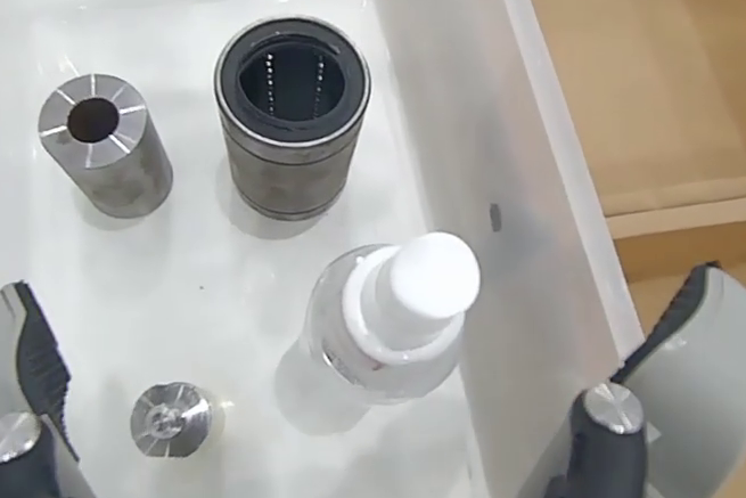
The small metal stud at (x=177, y=421) and the grey steel cylinder at (x=105, y=146) are 9.6 cm apart.
At its longest, the grey steel cylinder measures roughly 5.8 cm.
The grey steel cylinder measures 3.6 cm across.
The distance from the camera to the small metal stud is 16.6 cm.
The grey steel cylinder is at a depth of 18.9 cm.
